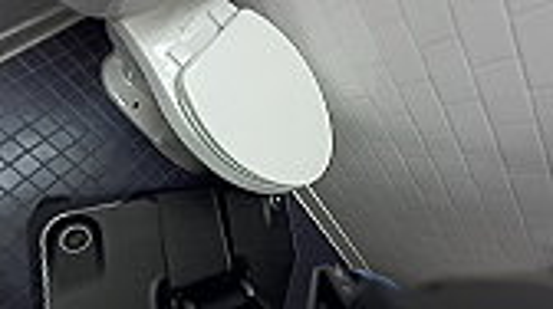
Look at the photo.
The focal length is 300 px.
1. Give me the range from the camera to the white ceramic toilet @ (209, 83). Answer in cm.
Approx. 59.8 cm
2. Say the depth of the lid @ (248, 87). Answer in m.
Approx. 0.661 m
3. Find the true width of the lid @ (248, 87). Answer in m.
Approx. 0.410 m
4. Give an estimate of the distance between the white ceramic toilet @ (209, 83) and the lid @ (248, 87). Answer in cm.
Approx. 9.8 cm
